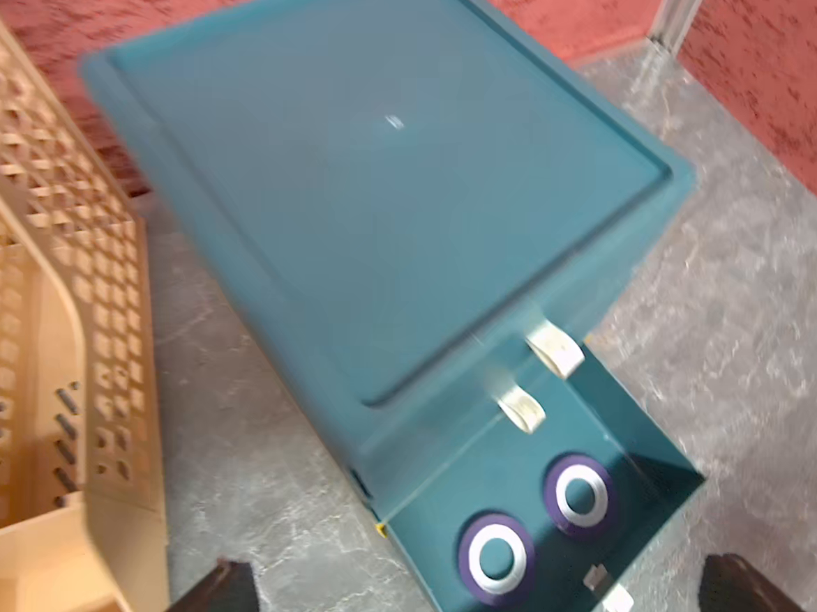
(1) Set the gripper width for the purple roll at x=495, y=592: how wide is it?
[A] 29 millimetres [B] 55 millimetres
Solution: [B]
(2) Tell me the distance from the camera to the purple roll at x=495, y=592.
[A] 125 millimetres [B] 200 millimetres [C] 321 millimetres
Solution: [C]
